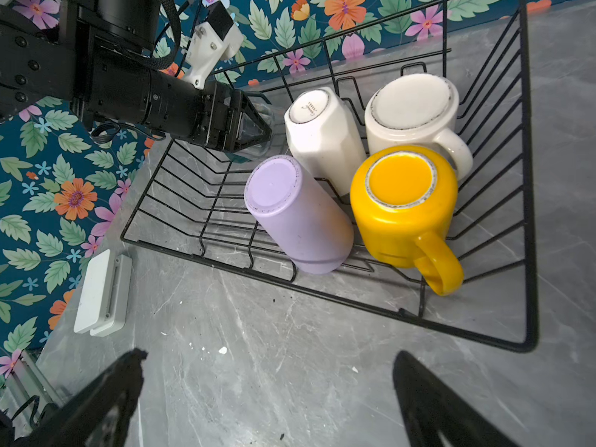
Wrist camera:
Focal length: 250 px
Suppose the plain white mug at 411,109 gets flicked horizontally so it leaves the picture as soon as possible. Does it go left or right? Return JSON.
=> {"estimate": "right"}
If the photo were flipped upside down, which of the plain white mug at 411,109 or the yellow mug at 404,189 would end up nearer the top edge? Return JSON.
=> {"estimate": "the yellow mug"}
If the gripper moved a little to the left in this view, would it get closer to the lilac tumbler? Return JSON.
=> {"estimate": "no"}
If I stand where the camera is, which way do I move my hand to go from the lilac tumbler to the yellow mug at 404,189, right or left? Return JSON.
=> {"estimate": "right"}
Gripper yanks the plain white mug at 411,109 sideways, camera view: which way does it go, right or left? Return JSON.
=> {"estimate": "left"}
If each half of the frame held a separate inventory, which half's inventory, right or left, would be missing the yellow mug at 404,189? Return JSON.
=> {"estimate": "left"}
